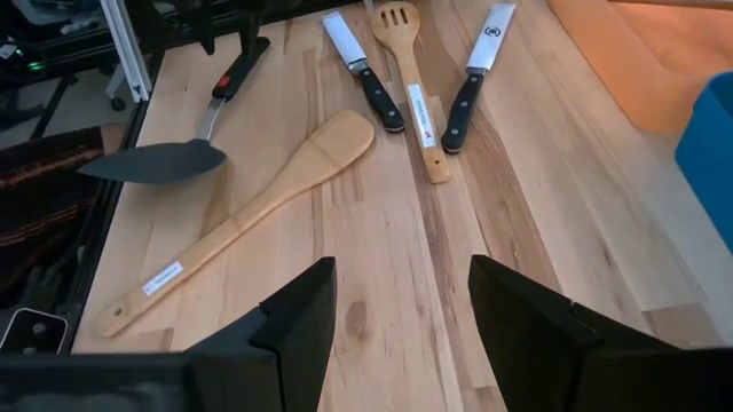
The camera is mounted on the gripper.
| fingertips → the slotted wooden spoon seen at <409, 85> | 33 cm |
| the pale wooden spatula seen at <246, 218> left or right of hand | left |
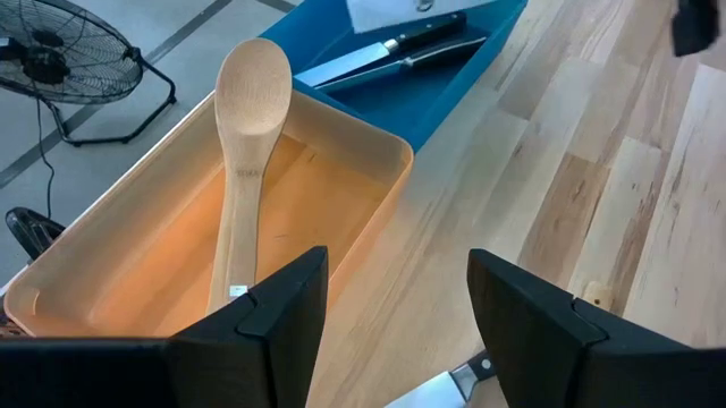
| fingertips → the orange bin seen at <135, 282> | 29 cm |
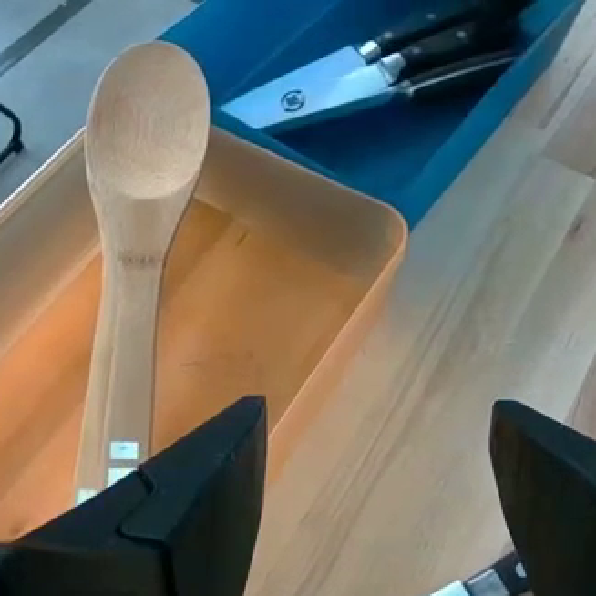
| fingertips → the pale wooden spoon seen at <132, 237> | 22 cm |
